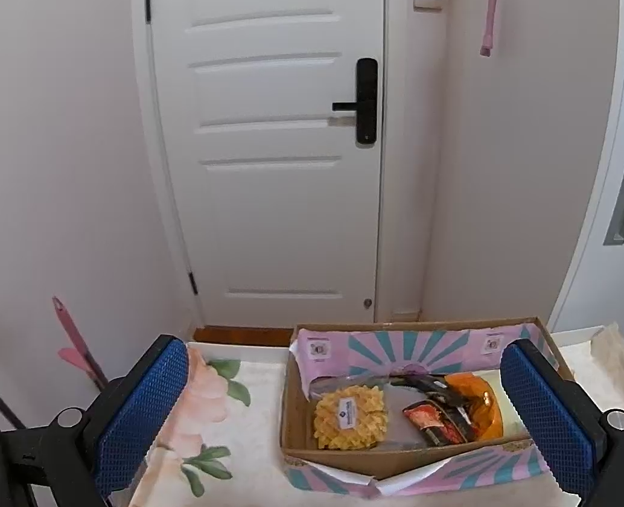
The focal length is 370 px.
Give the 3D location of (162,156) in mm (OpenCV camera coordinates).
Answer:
(-502, -316, 1135)

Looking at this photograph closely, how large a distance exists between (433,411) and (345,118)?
2.980 ft

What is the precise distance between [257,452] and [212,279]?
1.100 m

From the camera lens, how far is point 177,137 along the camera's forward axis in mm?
1102

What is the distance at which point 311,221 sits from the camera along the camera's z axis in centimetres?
127.0

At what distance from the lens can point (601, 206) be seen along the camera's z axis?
0.370 meters

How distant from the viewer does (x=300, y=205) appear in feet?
4.050

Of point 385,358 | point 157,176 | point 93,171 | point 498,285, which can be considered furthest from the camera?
point 157,176

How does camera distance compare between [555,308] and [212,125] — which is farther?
[212,125]

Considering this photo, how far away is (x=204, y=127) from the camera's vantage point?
3.564ft

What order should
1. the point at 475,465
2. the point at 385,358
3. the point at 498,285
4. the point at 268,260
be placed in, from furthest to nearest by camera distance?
1. the point at 268,260
2. the point at 498,285
3. the point at 385,358
4. the point at 475,465

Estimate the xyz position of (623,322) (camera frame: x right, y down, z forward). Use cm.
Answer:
(55.1, 13.5, 48.3)

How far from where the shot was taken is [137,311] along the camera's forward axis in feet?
3.648

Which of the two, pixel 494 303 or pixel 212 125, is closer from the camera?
pixel 494 303

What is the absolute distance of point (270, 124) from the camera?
1082mm

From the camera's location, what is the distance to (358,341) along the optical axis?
0.428 metres

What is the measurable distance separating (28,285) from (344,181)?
95.9 cm

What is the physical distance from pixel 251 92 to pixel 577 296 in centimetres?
98.5

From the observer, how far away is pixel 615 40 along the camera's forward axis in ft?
0.849

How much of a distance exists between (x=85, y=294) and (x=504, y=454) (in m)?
0.955

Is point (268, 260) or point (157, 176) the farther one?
point (268, 260)

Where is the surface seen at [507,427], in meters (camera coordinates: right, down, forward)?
(0.215, 0.201, 0.343)

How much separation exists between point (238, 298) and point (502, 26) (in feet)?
4.255
